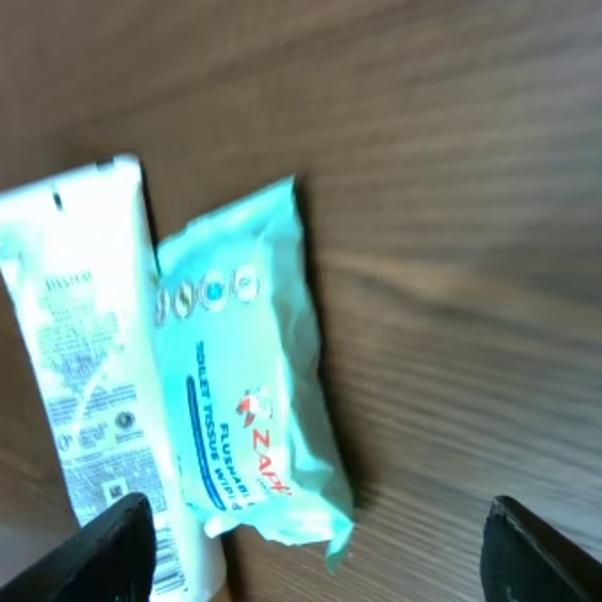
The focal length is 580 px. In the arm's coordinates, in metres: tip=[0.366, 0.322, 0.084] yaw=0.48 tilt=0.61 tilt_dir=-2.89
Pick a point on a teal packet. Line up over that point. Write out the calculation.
Teal packet: at (262, 478)
Going straight down, the gripper lands at: (494, 358)
Gap right in the image ≈ -0.060 m
Gap up in the image ≈ -0.044 m
Image right, in the arm's axes = (cos(yaw), sin(yaw)) = (cos(0.48), sin(0.48)) = (0.887, 0.462)
Image up, in the arm's axes = (-sin(yaw), cos(yaw)) = (-0.462, 0.887)
Move = gap right × image right + gap up × image up = -0.060 × (0.887, 0.462) + (-0.044) × (-0.462, 0.887) = (-0.033, -0.067) m
New position = tip + move = (0.366, 0.322) + (-0.033, -0.067) = (0.333, 0.255) m
Distance to move = √((-0.033)² + (-0.067)²) = 0.075 m
Already lined up (within 0.02 m)? 0.075 ≥ 0.02, so no
